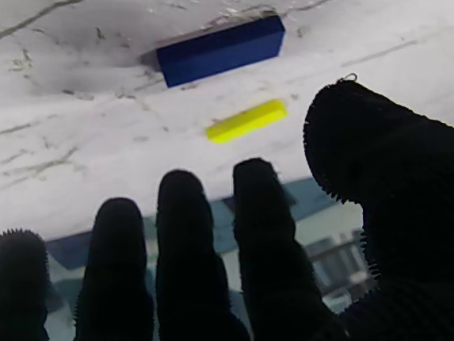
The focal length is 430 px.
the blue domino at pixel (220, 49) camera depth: 14 cm
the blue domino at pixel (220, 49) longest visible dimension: 4 cm
